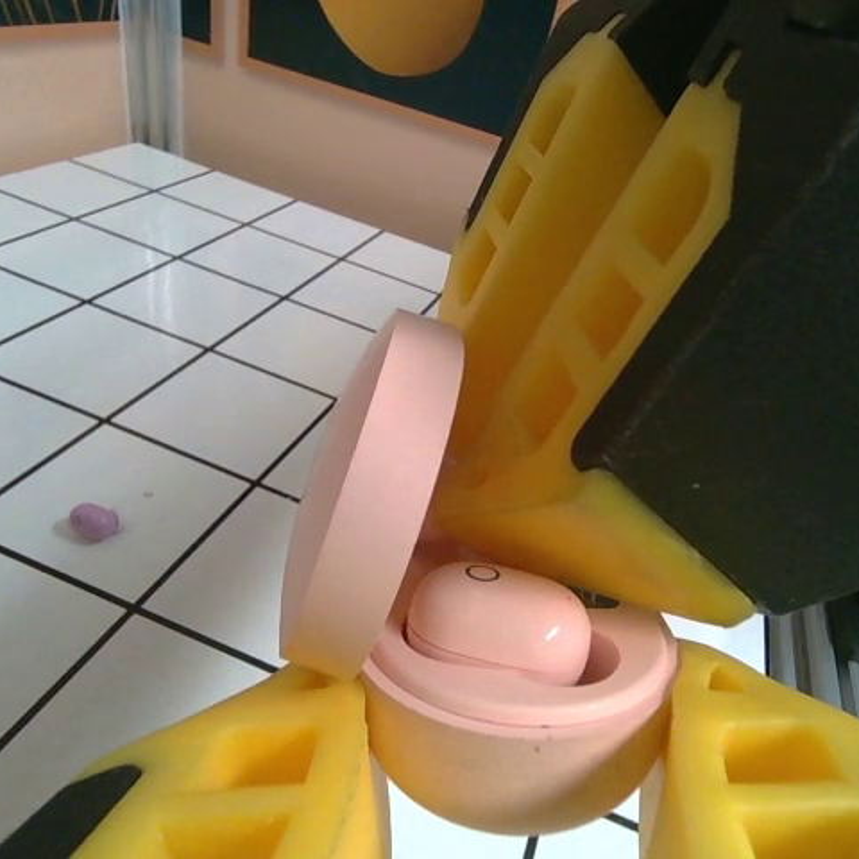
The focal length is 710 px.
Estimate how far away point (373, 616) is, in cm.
6.5
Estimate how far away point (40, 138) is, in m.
0.671
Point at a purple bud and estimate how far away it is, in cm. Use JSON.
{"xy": [95, 523], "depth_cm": 33.8}
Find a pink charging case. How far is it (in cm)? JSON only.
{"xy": [505, 752], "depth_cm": 6.9}
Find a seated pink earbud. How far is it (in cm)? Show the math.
Location: (485, 616)
Opposite edges: (412, 601), (589, 638)
Apparent size = √((589 - 412)² + (638 - 601)²) = 181 px
Actual size ≈ 2.0 cm
Distance = focal length · actual size / apparent size = 710 · 2.0 / 181 = 7.8 cm
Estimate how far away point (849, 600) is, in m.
0.426
